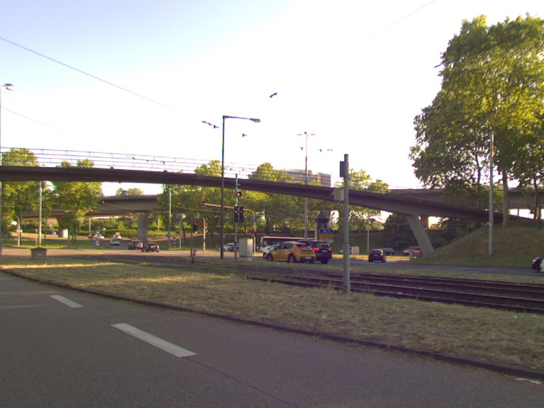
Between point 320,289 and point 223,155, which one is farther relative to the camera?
point 223,155

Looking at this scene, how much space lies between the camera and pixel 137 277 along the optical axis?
55.8 feet

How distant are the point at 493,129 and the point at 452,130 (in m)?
7.87

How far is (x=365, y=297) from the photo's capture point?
9430 mm

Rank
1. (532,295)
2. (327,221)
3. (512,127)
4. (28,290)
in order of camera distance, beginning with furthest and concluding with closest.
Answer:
(327,221) > (512,127) > (28,290) > (532,295)

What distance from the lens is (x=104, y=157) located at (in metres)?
36.2

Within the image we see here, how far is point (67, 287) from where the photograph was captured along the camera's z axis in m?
14.9

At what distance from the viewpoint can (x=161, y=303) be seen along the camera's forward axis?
412 inches

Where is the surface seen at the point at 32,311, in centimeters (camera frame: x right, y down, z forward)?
(-487, 215, 1001)

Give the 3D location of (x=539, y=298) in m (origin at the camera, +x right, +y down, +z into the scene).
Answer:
(5.88, 2.01, 9.74)

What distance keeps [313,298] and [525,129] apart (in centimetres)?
3725

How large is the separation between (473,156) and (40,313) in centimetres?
5363

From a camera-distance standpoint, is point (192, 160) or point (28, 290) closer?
point (28, 290)

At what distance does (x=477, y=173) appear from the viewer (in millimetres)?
57695

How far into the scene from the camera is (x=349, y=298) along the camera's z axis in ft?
30.6

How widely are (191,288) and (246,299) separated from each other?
309cm

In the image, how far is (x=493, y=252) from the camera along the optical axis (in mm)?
36570

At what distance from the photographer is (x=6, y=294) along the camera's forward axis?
529 inches

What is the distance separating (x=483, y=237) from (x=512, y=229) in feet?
9.07

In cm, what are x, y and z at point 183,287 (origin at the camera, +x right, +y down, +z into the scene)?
(-231, 217, 1264)

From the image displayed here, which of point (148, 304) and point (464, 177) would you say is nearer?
point (148, 304)

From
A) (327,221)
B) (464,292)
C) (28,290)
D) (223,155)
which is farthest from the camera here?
(327,221)

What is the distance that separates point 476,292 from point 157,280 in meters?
9.54
